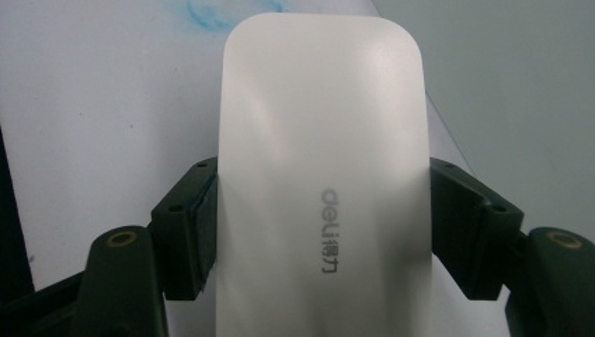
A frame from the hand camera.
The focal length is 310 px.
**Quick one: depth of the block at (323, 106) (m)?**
about 0.086 metres

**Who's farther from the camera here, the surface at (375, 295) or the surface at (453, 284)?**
the surface at (453, 284)

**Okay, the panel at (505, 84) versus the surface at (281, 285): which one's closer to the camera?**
the surface at (281, 285)

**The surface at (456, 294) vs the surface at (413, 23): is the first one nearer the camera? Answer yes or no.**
yes

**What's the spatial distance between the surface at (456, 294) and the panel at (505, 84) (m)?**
about 0.100 metres

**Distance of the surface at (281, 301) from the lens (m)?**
about 0.084 metres

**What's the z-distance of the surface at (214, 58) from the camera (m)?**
about 0.145 metres

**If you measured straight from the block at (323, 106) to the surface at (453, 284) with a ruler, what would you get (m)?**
about 0.110 metres

